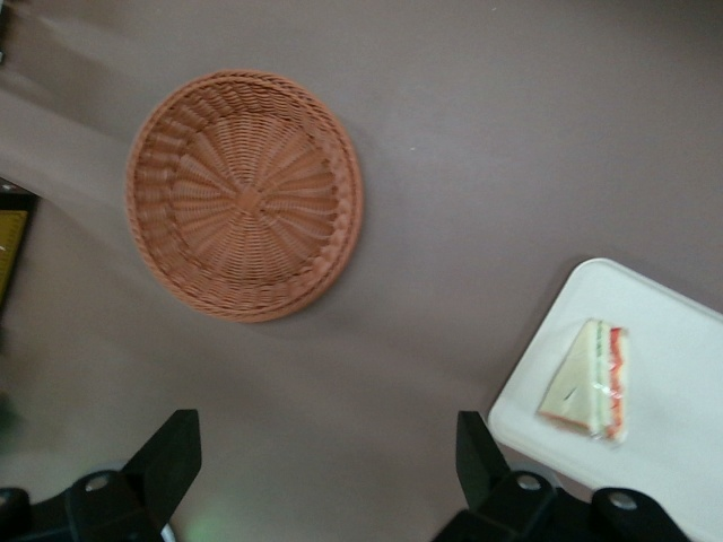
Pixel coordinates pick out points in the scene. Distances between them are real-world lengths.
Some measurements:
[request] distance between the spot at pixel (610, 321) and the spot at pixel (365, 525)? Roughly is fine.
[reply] 43 centimeters
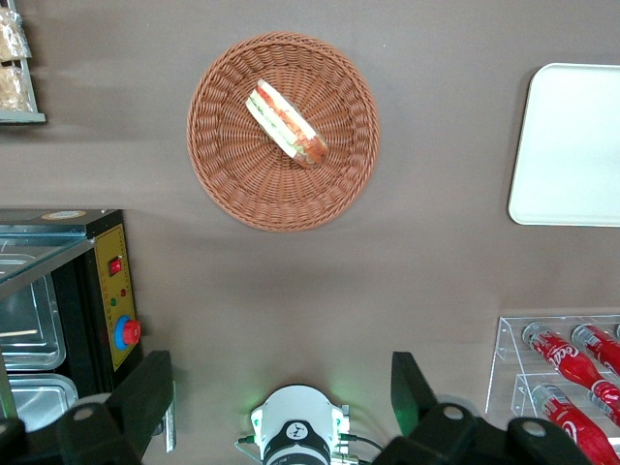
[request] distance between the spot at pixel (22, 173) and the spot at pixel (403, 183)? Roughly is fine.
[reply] 65 centimeters
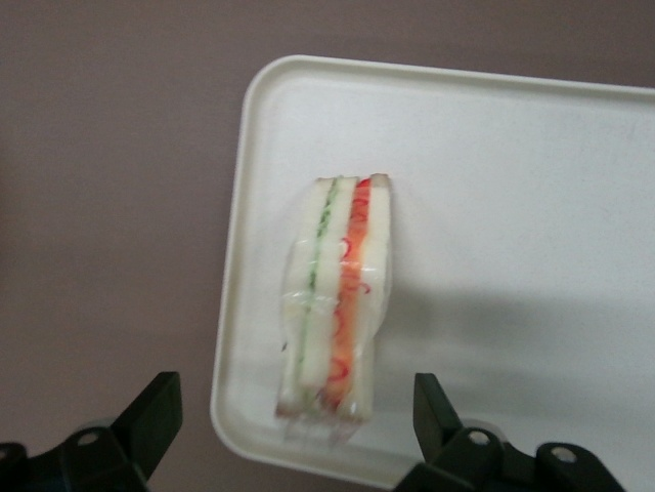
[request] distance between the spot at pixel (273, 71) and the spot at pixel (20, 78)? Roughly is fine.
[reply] 19 centimeters
